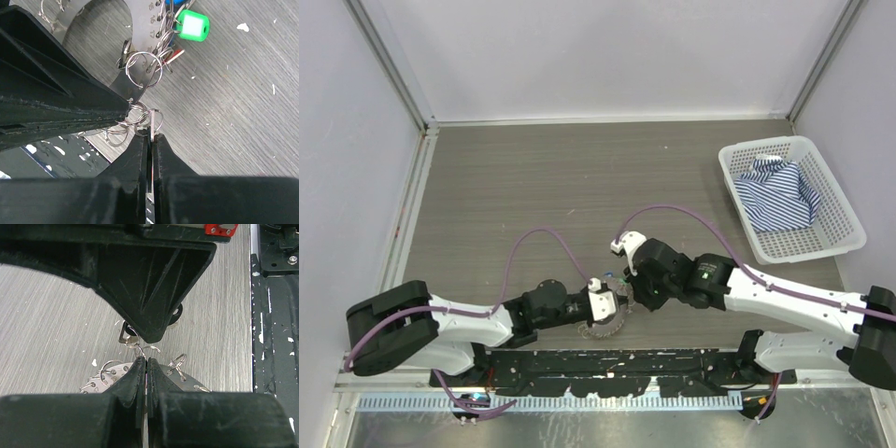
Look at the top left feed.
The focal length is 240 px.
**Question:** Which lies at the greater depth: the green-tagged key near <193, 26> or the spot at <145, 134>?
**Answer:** Probably the green-tagged key near <193, 26>.

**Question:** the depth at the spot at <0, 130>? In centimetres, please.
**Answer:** The depth is 9.8 cm.

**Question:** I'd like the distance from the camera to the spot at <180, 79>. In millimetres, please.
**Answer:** Depth: 227 mm.

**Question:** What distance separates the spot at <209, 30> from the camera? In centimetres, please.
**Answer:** The depth is 21.2 cm.

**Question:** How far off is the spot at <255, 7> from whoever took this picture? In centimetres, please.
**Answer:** Somewhere near 20.1 cm.

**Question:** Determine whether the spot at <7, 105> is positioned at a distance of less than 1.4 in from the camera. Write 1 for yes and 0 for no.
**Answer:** 0

